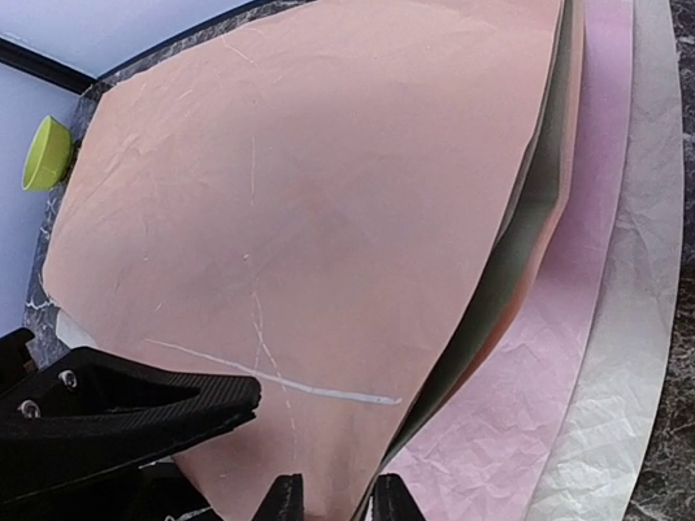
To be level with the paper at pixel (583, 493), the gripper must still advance 2.5 centimeters.
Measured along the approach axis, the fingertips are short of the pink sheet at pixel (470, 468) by 5.2 centimeters.
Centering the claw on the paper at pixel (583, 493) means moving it 9.4 centimeters right and 5.0 centimeters down.
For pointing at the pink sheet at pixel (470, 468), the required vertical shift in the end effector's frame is down.
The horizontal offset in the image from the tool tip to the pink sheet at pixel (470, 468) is 5.5 centimeters right.
